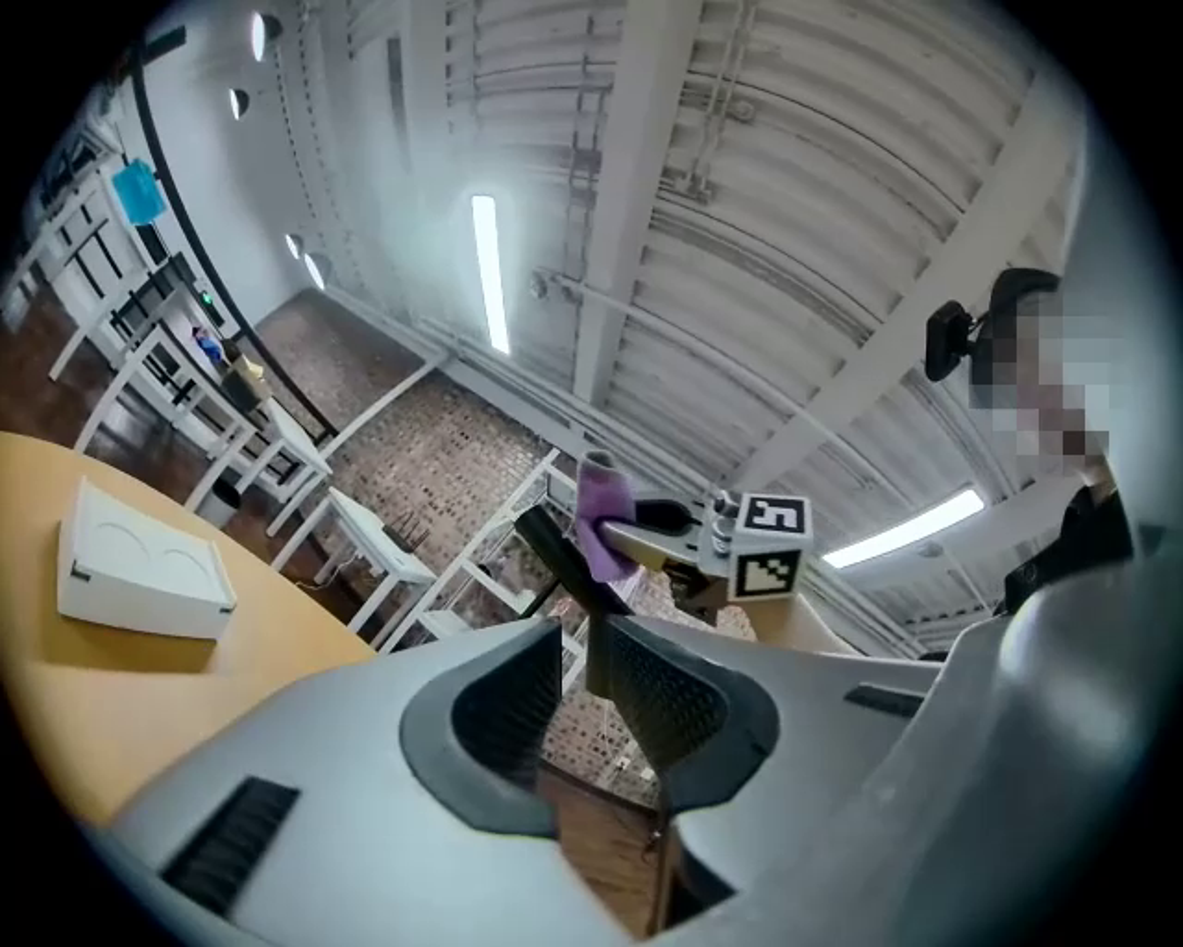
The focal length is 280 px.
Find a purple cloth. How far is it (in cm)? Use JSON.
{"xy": [601, 489], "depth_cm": 25.8}
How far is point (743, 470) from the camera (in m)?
2.188
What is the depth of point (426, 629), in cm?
178.8
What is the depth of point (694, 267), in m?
1.457
